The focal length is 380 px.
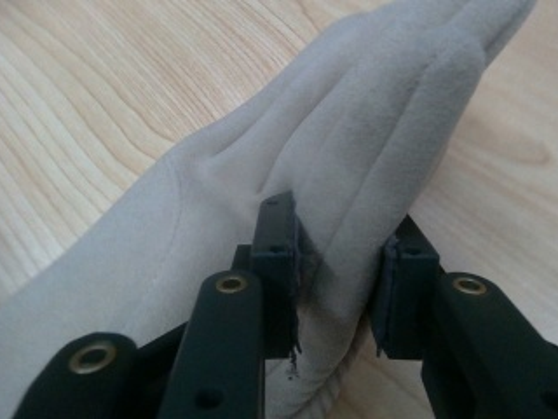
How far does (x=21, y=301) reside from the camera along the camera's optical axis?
0.124 metres

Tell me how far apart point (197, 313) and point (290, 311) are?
2.1 cm

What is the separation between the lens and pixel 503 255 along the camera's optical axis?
119mm

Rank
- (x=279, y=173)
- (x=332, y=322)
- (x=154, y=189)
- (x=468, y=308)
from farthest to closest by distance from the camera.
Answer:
1. (x=154, y=189)
2. (x=279, y=173)
3. (x=332, y=322)
4. (x=468, y=308)

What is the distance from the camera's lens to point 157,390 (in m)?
0.062

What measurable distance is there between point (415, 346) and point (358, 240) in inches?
1.00

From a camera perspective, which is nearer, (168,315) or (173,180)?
(168,315)

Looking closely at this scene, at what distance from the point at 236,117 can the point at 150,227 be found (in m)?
0.055

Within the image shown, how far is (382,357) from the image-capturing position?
11.0cm

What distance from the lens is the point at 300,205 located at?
9.5 centimetres

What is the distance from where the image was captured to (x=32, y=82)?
17.8 centimetres

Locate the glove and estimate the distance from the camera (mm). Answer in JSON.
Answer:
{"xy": [210, 217], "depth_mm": 120}

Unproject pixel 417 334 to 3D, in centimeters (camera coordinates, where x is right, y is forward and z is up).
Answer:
(2.9, 7.8, -2.6)

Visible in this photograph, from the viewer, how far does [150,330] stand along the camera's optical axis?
0.100 metres

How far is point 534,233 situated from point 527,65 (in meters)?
0.077

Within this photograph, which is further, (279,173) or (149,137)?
(149,137)

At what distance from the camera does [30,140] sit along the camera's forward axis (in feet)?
0.534

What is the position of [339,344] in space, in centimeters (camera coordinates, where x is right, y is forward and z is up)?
(1.4, 8.9, -3.2)
